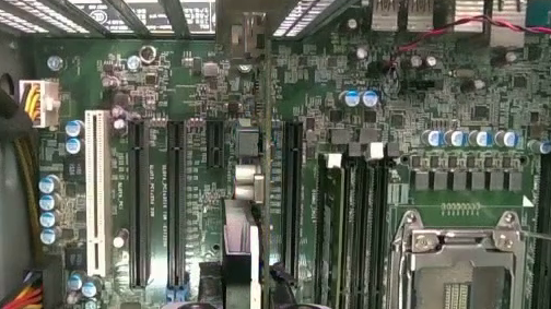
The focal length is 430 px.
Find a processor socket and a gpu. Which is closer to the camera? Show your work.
Processor socket: at (455, 293), depth ≈ 23.9 cm
Gpu: at (243, 237), depth ≈ 13.3 cm
Compare the depths: 13.3 < 23.9
Closer: gpu
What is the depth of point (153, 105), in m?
0.230
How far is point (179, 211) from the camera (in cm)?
23.2
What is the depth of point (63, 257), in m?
0.232
